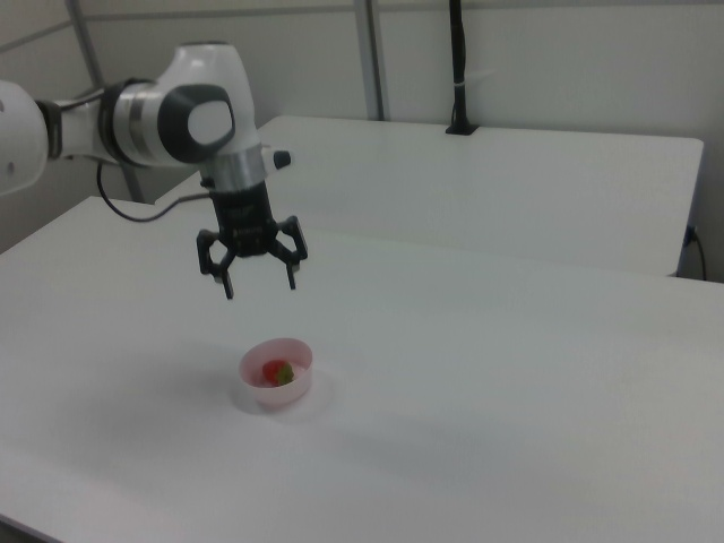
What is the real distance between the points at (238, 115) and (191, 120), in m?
0.092
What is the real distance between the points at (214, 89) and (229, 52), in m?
0.060
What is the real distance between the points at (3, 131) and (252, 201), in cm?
36.2
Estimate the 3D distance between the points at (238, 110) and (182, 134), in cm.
10.5
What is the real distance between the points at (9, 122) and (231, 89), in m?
0.305
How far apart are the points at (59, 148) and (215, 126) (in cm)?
17.5
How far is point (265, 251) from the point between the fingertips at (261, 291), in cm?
6.8
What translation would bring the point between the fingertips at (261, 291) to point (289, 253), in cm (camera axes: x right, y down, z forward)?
4.1, -5.4, -1.6
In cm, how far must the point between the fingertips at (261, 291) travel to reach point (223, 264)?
7.1
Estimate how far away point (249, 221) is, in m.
0.915
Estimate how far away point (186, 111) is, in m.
0.773
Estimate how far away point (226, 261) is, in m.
0.958
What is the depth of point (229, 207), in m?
0.906
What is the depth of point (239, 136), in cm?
87.0
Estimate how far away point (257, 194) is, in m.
0.912
